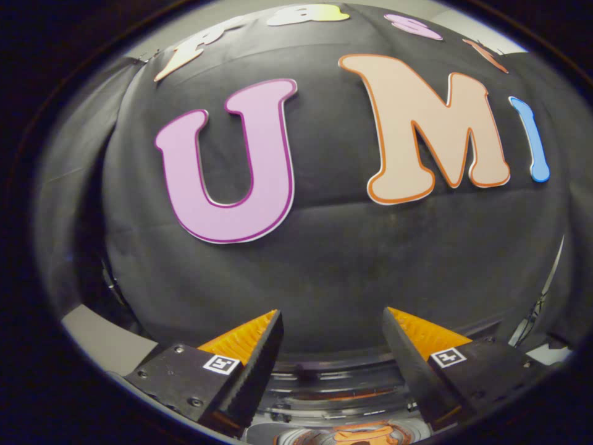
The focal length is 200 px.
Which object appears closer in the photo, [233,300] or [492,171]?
[492,171]

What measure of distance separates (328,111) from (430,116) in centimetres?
16.5

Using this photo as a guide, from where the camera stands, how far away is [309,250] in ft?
1.032

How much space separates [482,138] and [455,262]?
0.894ft

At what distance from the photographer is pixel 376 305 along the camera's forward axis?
1.023 feet

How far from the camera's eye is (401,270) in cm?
29.3

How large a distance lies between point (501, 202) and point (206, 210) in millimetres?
548

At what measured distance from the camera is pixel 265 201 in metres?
0.310

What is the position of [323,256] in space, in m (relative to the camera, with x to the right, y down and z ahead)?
(0.042, 0.061, 0.312)

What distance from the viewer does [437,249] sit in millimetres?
275

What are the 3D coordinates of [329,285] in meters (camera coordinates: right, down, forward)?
(0.053, 0.120, 0.320)

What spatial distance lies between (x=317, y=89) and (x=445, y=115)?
8.52 inches

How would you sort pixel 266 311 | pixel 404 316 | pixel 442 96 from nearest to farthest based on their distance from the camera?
pixel 404 316 → pixel 442 96 → pixel 266 311

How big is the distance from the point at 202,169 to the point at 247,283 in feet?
0.805

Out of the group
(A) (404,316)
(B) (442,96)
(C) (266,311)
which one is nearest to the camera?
(A) (404,316)

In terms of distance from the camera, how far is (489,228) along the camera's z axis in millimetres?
246

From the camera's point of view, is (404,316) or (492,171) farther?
(492,171)

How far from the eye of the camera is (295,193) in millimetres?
299

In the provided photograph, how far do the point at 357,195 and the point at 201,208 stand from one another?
26.7 centimetres

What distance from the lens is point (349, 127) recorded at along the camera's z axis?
0.261 m

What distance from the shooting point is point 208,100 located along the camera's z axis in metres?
0.297

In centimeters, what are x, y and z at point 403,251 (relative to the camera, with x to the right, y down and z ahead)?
(16.8, 5.2, 28.7)
